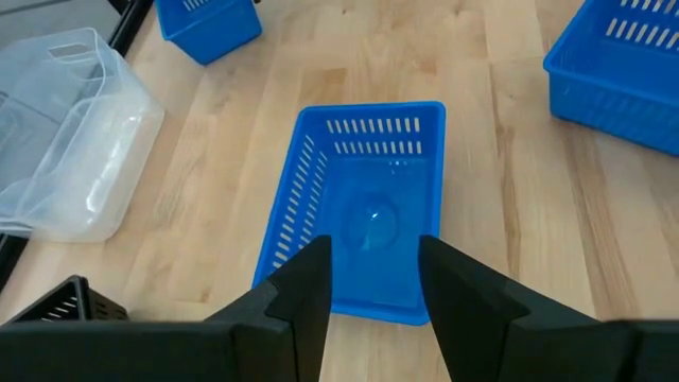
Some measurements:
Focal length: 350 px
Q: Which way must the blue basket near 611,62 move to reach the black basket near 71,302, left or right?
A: left
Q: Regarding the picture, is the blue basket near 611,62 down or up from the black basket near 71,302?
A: up
